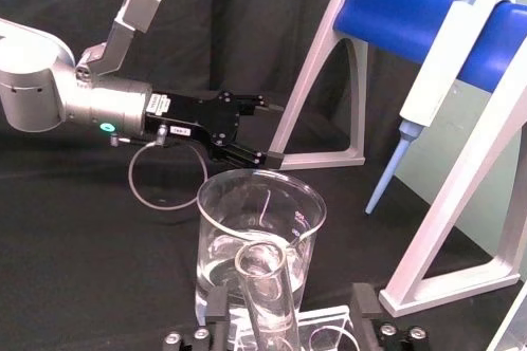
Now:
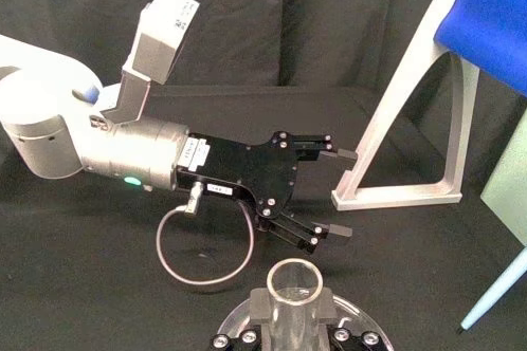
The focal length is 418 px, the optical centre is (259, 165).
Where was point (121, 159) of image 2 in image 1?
[99, 106]
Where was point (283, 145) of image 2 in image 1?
[227, 100]
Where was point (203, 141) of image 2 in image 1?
[165, 96]
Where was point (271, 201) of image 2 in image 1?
[222, 135]
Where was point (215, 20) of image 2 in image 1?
[153, 31]
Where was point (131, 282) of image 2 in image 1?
[103, 221]
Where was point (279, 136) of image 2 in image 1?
[224, 95]
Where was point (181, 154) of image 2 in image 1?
[148, 105]
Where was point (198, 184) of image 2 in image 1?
[163, 126]
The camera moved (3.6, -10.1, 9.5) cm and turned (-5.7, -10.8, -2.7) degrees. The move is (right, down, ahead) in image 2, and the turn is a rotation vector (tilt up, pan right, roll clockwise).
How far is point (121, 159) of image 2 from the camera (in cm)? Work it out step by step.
Match in image 1: (99, 106)
Lens distortion: small
With the camera's turn undone = (99, 106) rotated by (5.7, 10.8, 2.7) degrees = (186, 61)
Parallax in y = 61 - 159 = -98 px
Pixels from centre = 61 - 165 = -104 px
Depth = (focal length × move down - pixels from centre × move ahead) / parallax = (418 × (-10.1) - (-104) × 9.5) / (-98) = (-4221.8 - (-988)) / (-98) = -3233.8 / (-98) = 33.0 cm
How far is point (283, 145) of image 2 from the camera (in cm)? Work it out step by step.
Match in image 1: (227, 100)
Lens distortion: small
With the camera's turn undone = (227, 100) rotated by (5.7, 10.8, 2.7) degrees = (310, 57)
Parallax in y = 57 - 145 = -88 px
Pixels from centre = 57 - 165 = -108 px
Depth = (focal length × move down - pixels from centre × move ahead) / parallax = (418 × (-10.1) - (-108) × 9.5) / (-88) = (-4221.8 - (-1026)) / (-88) = -3195.8 / (-88) = 36.3 cm
